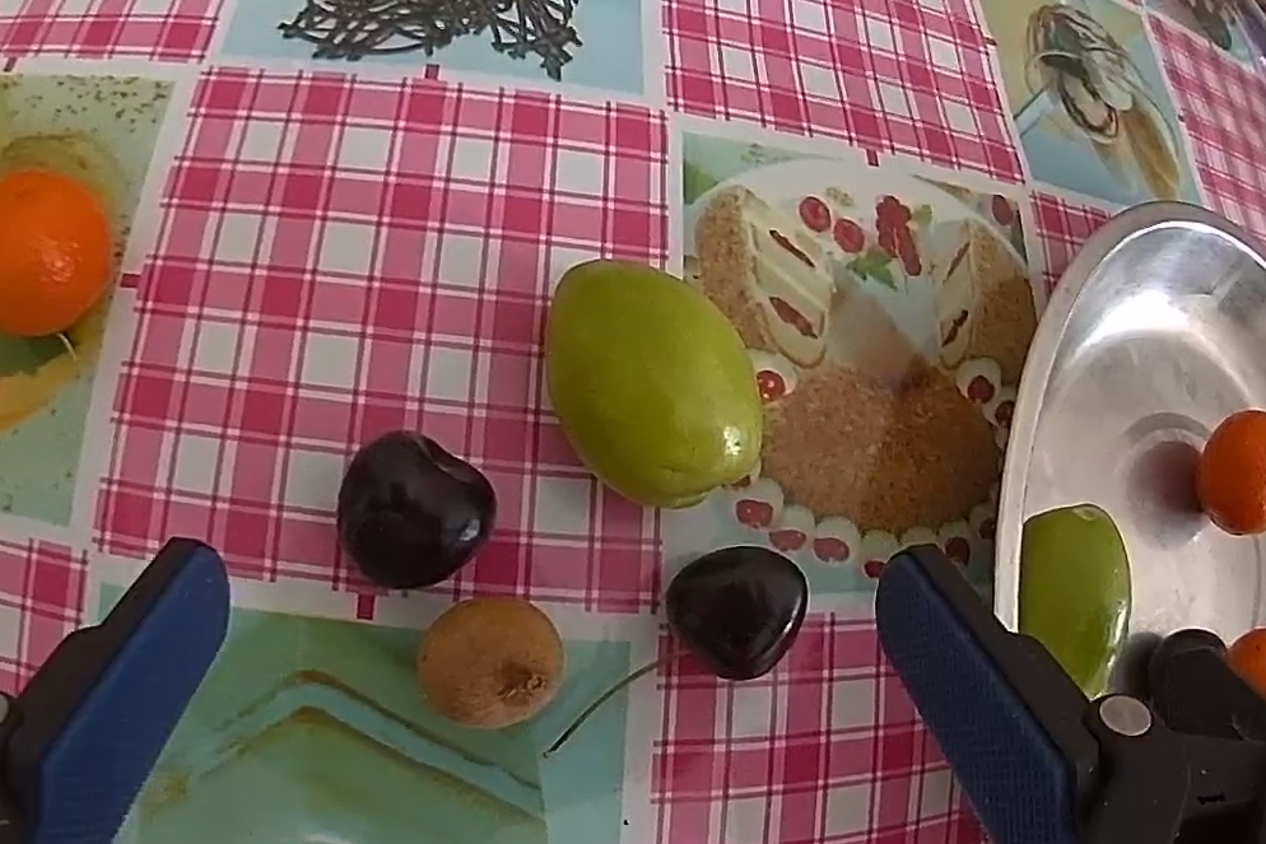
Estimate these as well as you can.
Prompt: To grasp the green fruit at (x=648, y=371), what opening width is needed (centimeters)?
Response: Approximately 3.7 cm.

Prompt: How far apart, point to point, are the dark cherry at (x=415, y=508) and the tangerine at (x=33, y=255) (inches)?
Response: Approximately 3.6 in.

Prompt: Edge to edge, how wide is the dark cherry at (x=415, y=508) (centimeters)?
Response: Approximately 2.8 cm.

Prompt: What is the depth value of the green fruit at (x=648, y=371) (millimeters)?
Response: Approximately 138 mm.

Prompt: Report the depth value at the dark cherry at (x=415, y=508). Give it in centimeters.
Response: Approximately 13.4 cm.

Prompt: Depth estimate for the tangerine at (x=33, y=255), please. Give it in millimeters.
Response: Approximately 132 mm.

